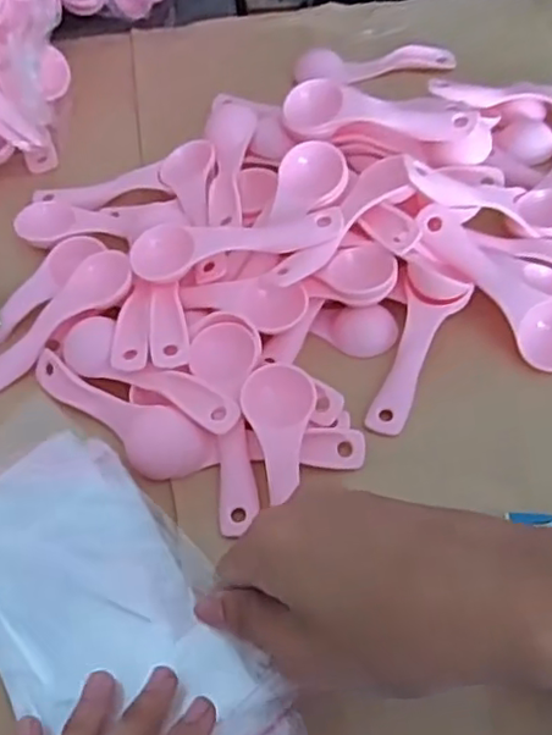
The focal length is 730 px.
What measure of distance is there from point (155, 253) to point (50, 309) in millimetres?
65

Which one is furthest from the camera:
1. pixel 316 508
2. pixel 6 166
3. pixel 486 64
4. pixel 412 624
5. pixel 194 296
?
pixel 486 64

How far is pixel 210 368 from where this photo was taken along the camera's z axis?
0.375 metres

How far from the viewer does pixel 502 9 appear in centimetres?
59.8

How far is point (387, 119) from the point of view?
45.8 cm

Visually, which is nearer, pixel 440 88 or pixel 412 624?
pixel 412 624

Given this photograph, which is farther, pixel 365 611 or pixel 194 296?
pixel 194 296

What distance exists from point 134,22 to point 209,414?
0.385m

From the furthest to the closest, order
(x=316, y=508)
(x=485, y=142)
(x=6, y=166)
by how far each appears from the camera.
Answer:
(x=6, y=166) → (x=485, y=142) → (x=316, y=508)

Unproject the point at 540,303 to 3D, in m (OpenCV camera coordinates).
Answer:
(0.136, -0.030, 0.392)

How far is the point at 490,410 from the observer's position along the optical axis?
1.229 ft

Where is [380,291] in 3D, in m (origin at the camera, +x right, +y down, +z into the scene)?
(0.055, -0.037, 0.400)

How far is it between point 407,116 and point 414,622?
332 millimetres

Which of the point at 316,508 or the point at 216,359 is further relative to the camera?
the point at 216,359

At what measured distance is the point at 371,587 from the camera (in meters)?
0.210

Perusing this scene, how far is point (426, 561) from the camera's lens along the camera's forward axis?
0.210 m

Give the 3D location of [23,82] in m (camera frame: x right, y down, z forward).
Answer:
(-0.157, -0.171, 0.483)

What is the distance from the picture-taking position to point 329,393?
0.371 meters

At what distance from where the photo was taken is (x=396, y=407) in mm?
376

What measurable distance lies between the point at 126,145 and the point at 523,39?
0.971 ft

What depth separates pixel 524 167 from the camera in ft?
1.533

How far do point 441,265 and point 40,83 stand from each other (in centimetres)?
29.2

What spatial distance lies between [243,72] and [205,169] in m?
0.130
